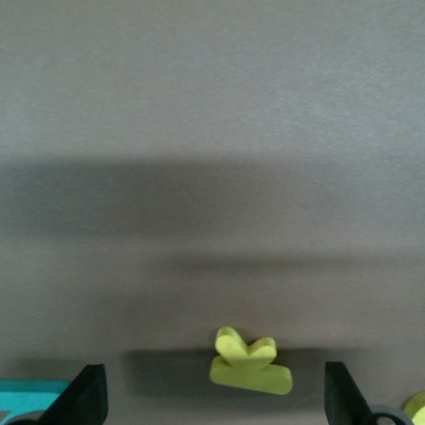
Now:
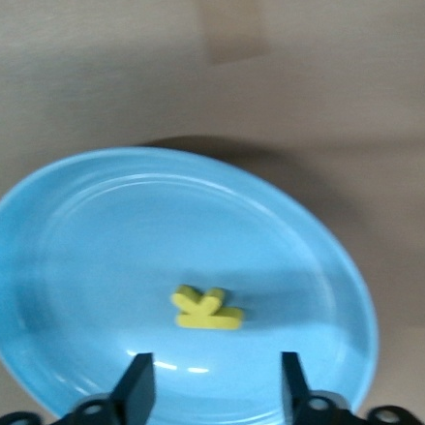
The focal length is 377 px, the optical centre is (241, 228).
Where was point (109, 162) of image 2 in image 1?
out of view
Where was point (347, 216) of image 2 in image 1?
out of view
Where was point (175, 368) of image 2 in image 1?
out of view
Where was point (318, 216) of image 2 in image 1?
out of view
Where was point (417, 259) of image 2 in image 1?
out of view
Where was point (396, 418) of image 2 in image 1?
on the gripper
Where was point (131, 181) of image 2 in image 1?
out of view
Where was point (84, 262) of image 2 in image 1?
out of view
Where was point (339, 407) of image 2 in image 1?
on the gripper
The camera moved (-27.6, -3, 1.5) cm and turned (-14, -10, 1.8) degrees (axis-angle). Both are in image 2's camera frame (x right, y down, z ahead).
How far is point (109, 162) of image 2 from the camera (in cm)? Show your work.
Same point in image 1: out of view, so can't triangulate
Estimated depth ≈ 15.0 cm
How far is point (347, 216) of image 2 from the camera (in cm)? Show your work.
Same point in image 1: out of view, so can't triangulate
Estimated depth ≈ 16.4 cm
